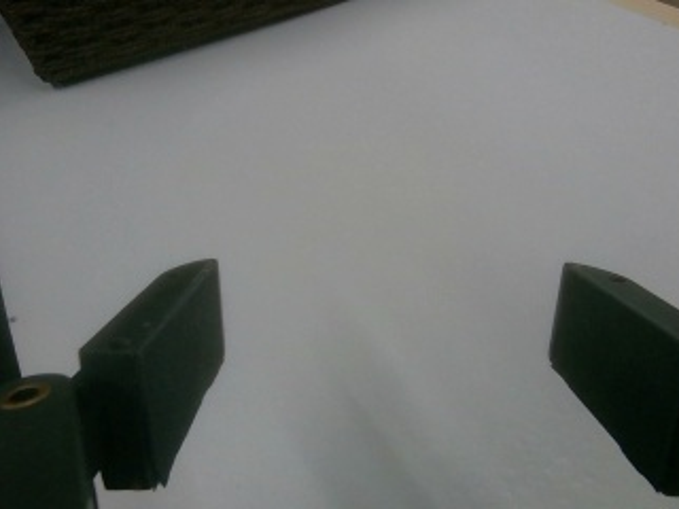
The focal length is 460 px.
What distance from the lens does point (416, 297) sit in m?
0.203

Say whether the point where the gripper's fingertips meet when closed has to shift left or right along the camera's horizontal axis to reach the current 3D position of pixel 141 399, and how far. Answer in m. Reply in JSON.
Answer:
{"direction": "left", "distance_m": 0.039}

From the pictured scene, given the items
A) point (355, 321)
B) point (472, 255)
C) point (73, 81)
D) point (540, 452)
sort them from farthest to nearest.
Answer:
1. point (73, 81)
2. point (472, 255)
3. point (355, 321)
4. point (540, 452)

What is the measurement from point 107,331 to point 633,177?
0.891 feet

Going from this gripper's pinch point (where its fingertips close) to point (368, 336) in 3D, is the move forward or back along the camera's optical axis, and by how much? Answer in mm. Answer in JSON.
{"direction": "forward", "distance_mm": 79}

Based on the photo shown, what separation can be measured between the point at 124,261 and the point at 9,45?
27.3cm

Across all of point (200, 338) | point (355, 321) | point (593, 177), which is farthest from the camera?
point (593, 177)

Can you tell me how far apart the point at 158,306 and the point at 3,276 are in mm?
192

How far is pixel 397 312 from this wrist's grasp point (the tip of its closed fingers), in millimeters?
89

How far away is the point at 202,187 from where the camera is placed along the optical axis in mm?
254

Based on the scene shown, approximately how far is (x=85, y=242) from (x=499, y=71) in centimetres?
28.6

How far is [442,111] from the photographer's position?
29.4 centimetres

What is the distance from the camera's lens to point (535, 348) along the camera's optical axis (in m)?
0.185

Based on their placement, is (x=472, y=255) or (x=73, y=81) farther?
(x=73, y=81)

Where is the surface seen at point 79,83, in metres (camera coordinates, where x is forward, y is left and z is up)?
(0.328, 0.185, 0.122)

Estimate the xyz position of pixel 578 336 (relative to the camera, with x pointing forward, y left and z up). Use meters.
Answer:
(0.090, -0.047, -0.016)

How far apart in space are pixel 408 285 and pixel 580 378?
11.9 centimetres

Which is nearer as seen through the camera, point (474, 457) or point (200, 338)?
point (200, 338)

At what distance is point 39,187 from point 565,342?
0.909ft

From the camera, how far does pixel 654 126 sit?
279 millimetres

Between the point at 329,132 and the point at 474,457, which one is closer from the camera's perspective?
the point at 474,457

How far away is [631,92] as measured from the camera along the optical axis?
0.304 meters

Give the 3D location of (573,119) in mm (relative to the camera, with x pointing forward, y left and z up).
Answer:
(285, -146, 84)

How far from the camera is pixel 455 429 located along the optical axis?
16.5 cm

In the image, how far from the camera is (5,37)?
37.5cm

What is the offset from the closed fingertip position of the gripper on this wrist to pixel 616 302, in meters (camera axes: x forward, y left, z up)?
(-0.032, -0.039, 0.000)

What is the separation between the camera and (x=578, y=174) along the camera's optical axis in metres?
0.252
